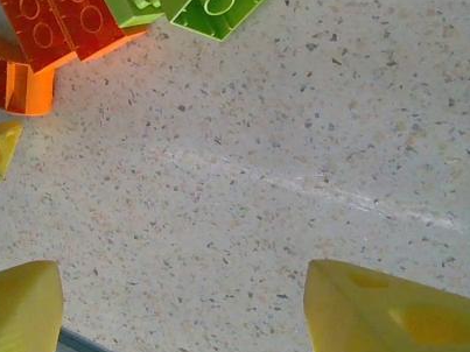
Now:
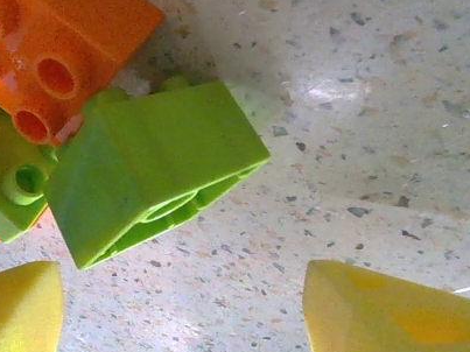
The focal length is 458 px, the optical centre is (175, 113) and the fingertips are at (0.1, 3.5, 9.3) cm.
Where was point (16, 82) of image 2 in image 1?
out of view
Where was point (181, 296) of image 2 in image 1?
[191, 139]
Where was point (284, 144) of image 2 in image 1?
[279, 1]
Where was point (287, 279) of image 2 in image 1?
[265, 108]
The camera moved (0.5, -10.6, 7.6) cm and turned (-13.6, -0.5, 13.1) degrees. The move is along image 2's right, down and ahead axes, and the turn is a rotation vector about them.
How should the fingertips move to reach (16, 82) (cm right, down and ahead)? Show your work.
In image 1: out of view, so can't triangulate
Estimated depth ≈ 8.9 cm
Right of the camera = (x - centre x) × depth / focal length = (16 - 175) × 8.9 / 458 = -3.1 cm
Down from the camera = (y - centre y) × depth / focal length = (82 - 113) × 8.9 / 458 = -0.6 cm
Offset = (right, down, depth) - fingertips = (-3.1, -0.6, 8.9) - (0.1, 3.5, 9.3) = (-3.2, -4.1, -0.4) cm
Would closing now pinch that exact spot? no
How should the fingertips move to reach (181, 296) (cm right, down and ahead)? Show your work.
In image 1: (191, 139)
Lens distortion: small
With the camera's turn undone = (191, 139) rotated by (13.6, 0.5, -13.1) degrees = (188, 25)
Disparity in y = 25 - 296 = -271 px
Pixels from centre = 25 - 113 = -88 px
Depth = (focal length × move down - pixels from centre × move ahead) / disparity = (458 × (-10.6) - (-88) × 7.6) / (-271) = (-4854.8 - (-668.8)) / (-271) = -4186 / (-271) = 15.4 cm
Right of the camera = (x - centre x) × depth / focal length = (181 - 175) × 15.4 / 458 = 0.2 cm
Down from the camera = (y - centre y) × depth / focal length = (296 - 113) × 15.4 / 458 = 6.2 cm
Offset = (right, down, depth) - fingertips = (0.2, 6.2, 15.4) - (0.1, 3.5, 9.3) = (0.1, 2.7, 6.1) cm
Would closing now pinch that exact spot? no
